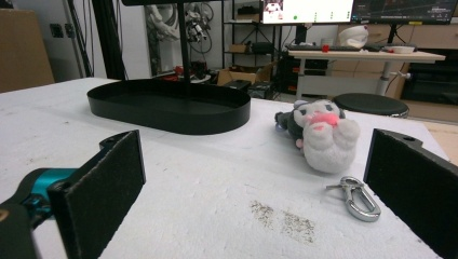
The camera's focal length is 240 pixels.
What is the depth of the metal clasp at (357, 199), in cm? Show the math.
Actual size ≈ 4.2 cm
Opposite edges: (340, 181), (377, 219)
Size in pixels = √((377 - 340)² + (219 - 181)²) = 53 px
Depth = focal length · actual size / size in pixels = 240 · 4.2 / 53 = 19.0 cm
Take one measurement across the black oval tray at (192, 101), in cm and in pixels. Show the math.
Actual size ≈ 25.4 cm
Opposite edges: (88, 97), (248, 115)
Size in pixels = √((248 - 88)² + (115 - 97)²) = 161 px
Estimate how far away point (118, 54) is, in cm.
139.6
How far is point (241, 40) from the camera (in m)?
3.449
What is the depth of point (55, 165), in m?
0.247
